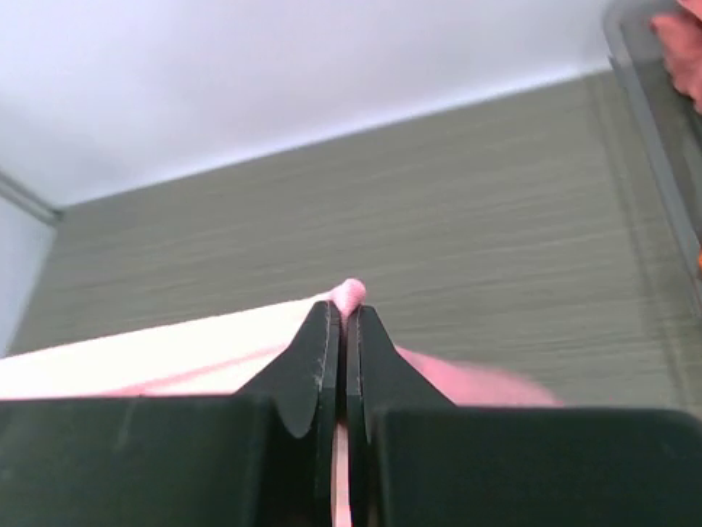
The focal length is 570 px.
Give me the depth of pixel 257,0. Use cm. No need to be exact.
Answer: It's about 58 cm away.
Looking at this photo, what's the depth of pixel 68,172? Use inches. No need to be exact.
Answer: Estimated at 34 in.
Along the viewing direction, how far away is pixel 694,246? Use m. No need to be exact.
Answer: Its depth is about 0.47 m.
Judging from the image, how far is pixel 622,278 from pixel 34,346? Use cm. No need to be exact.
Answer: Close to 76 cm.
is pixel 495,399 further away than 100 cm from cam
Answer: No
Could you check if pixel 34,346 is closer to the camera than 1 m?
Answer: Yes
